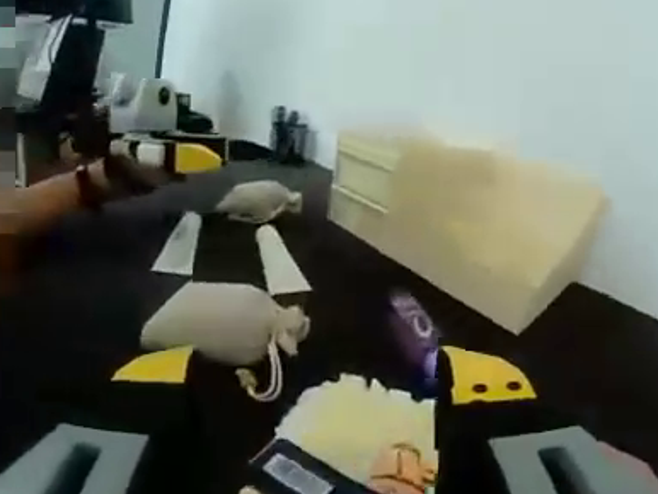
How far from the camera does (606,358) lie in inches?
11.45

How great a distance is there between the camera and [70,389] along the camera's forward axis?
7.62 inches

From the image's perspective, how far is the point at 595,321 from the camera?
35.9 cm

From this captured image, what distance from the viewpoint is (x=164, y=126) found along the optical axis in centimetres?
36.8

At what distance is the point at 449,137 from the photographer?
60.1cm

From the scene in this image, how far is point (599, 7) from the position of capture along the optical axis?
324 mm

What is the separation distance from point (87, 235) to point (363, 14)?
0.713 meters

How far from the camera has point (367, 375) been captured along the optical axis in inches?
10.78

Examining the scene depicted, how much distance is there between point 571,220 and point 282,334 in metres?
0.375

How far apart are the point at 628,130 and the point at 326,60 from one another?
71.2 cm

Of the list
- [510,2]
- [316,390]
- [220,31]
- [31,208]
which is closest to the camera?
[316,390]

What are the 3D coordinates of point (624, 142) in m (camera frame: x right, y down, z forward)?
(0.412, -0.123, 0.360)

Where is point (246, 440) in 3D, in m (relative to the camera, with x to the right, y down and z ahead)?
(-0.050, 0.125, 0.202)

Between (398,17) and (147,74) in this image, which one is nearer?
(398,17)

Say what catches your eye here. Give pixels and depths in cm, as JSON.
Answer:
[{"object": "purple bottle", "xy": [409, 324], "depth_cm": 29.6}, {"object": "pale wooden drawer cabinet", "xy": [474, 222], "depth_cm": 47.2}, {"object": "yellow frilled cloth", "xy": [355, 435], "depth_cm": 20.0}]

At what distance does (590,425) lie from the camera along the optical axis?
211mm

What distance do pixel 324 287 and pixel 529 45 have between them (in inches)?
18.71

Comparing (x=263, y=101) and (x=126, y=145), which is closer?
(x=126, y=145)
